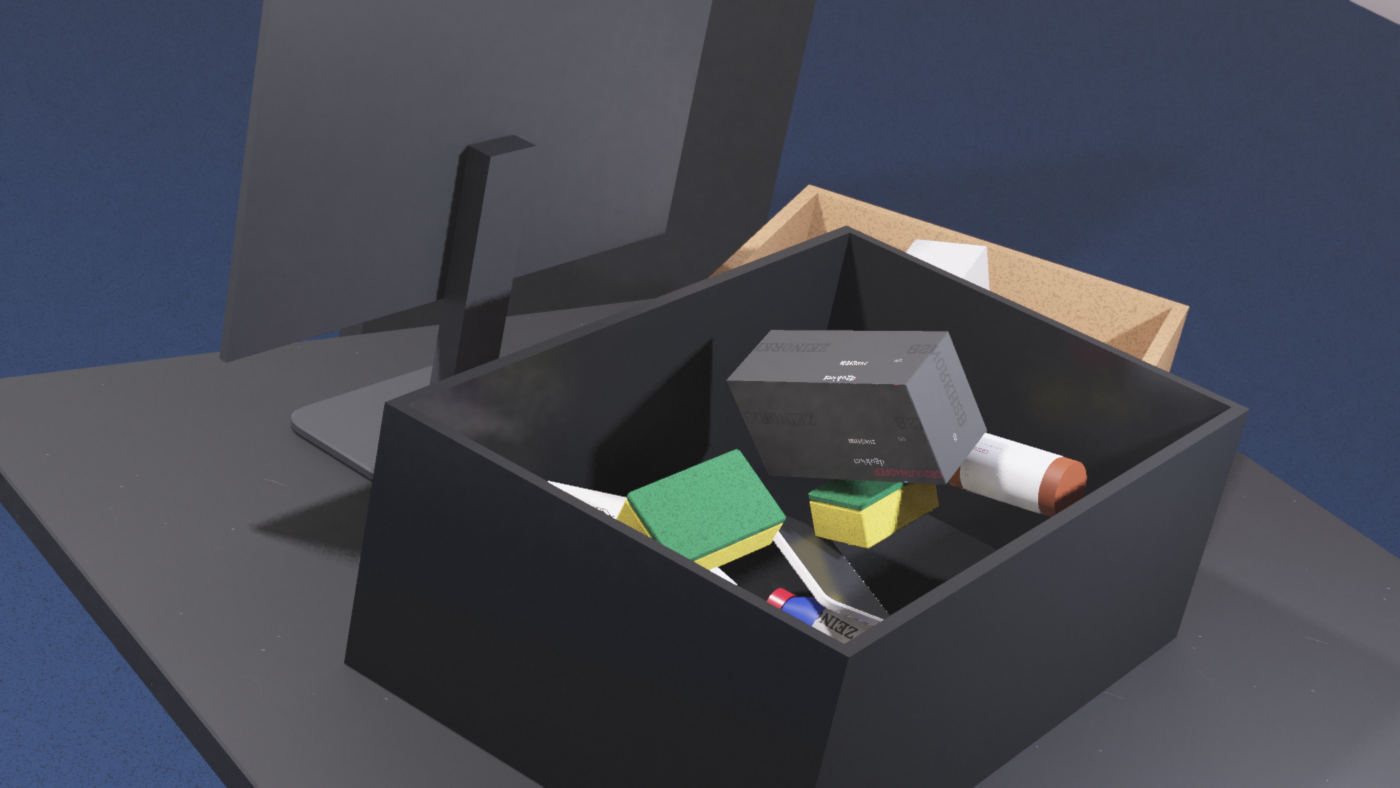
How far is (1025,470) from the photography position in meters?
2.037

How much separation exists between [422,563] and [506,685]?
4.17 inches

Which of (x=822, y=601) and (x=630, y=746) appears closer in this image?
(x=630, y=746)

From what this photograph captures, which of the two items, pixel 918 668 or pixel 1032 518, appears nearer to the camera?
pixel 918 668

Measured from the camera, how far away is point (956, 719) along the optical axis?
6.091 ft

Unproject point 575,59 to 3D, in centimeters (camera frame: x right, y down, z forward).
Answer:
(-10.5, -28.1, 219.6)

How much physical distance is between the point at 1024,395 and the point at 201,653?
737 millimetres

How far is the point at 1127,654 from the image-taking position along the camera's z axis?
2.118 meters

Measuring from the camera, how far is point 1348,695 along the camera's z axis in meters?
2.178

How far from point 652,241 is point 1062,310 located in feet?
3.786

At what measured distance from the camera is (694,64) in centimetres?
233.4

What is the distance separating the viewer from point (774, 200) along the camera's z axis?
5.127m

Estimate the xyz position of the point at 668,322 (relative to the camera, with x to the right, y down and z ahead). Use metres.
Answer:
(-0.025, -0.057, 2.092)

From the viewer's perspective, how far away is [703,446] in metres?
2.228

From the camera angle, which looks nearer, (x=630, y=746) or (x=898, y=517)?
(x=630, y=746)

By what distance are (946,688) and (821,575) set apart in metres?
0.237

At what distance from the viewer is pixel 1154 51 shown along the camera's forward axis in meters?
6.506

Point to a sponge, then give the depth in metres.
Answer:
(868, 509), 2.073 metres
